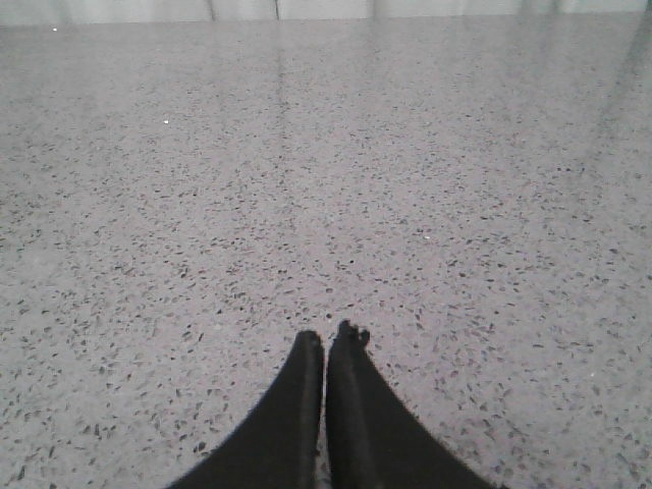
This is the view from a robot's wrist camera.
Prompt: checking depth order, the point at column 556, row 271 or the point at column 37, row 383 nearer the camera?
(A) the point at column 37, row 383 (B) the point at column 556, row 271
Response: A

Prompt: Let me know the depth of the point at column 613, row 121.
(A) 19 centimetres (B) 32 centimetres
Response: B

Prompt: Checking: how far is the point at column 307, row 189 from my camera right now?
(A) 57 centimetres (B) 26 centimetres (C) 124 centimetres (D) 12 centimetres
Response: B

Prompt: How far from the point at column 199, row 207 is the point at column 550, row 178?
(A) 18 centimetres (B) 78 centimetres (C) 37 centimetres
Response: A

